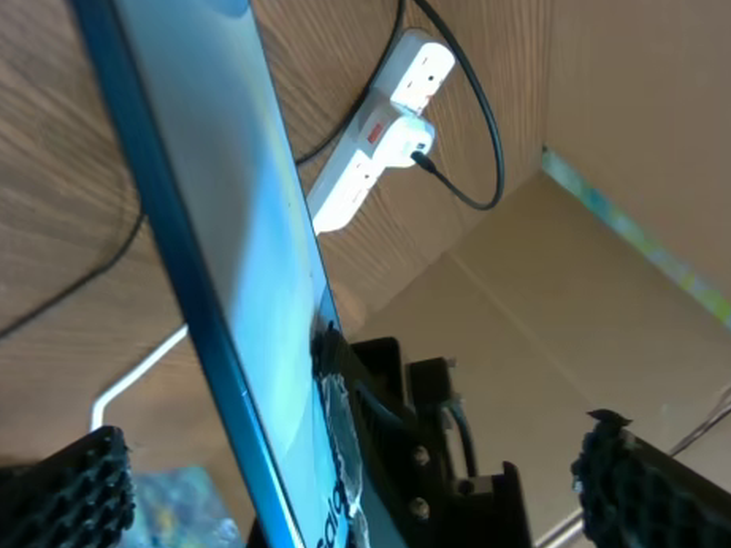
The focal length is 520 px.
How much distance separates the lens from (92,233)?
1.209 feet

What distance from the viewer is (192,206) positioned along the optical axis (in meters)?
0.08

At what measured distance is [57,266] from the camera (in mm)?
370

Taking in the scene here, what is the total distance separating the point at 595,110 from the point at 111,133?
55.5cm

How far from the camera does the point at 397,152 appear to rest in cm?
45.0

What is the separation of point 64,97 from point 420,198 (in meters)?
0.47

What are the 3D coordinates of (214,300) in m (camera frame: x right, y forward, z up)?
(-0.026, 0.088, -0.005)

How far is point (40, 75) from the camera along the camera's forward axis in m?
0.27

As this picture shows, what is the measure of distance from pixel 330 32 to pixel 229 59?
0.946ft

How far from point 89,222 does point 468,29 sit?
0.37 metres

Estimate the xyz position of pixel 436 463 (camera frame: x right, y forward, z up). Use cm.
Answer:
(2.4, 17.9, -6.5)

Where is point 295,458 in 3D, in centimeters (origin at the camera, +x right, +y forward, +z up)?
(-1.5, 11.1, -4.0)

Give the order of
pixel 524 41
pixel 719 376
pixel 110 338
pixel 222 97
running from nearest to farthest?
1. pixel 222 97
2. pixel 110 338
3. pixel 524 41
4. pixel 719 376

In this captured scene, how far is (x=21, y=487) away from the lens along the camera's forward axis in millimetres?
64

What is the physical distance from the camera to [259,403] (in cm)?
9.6

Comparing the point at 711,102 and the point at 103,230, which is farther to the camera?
the point at 711,102

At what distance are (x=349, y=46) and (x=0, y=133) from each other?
0.815 feet

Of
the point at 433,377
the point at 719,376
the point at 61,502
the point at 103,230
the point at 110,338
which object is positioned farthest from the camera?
the point at 719,376

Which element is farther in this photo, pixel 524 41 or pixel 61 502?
pixel 524 41

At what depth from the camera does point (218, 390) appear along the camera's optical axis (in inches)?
3.66

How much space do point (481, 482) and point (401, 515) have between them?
61 millimetres

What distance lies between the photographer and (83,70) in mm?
278

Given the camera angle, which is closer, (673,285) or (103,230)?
(103,230)
